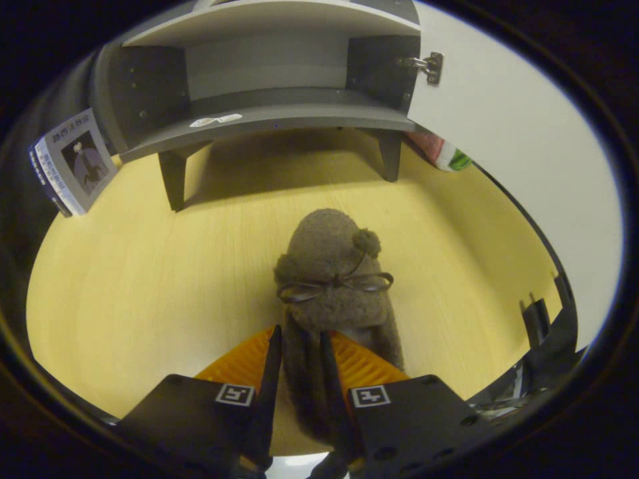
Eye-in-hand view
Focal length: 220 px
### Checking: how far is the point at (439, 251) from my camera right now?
257 millimeters

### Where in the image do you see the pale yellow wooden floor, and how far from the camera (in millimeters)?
(145, 280), 190 millimeters

